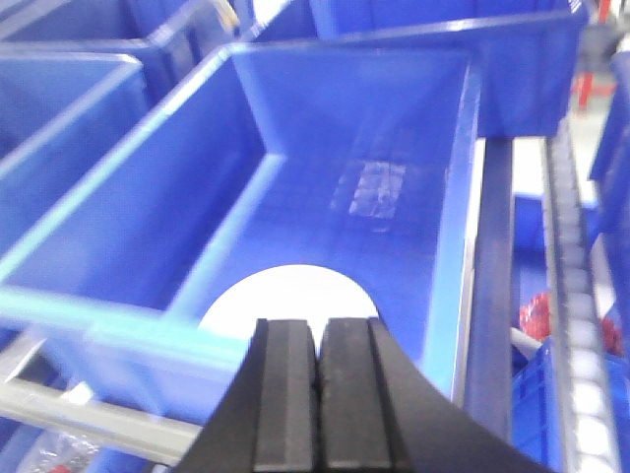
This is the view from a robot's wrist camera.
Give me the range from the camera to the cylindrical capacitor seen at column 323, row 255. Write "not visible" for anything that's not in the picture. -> not visible
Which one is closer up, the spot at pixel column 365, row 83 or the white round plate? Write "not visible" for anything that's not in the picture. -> Comparing the spot at pixel column 365, row 83 and the white round plate, the smaller distance from the camera belongs to the white round plate.
